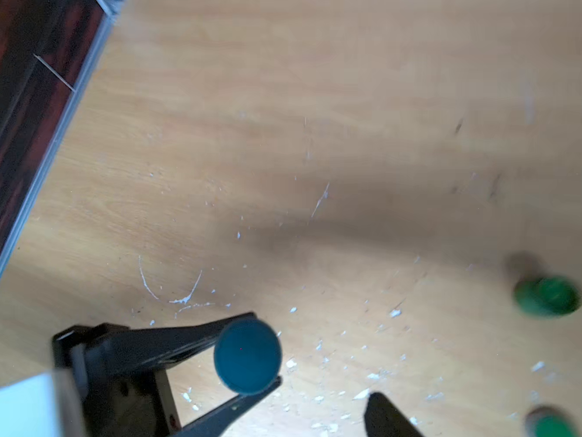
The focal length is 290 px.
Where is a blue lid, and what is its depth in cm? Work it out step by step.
Pixel: (247, 349)
Opposite edges: (213, 356), (281, 356)
Size in pixels = 281 - 213 = 68 px
True size ≈ 3.1 cm
Depth = focal length · true size / size in pixels = 290 · 3.1 / 68 = 13.2 cm
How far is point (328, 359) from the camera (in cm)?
30.3
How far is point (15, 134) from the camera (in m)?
0.508
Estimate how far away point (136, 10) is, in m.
0.530
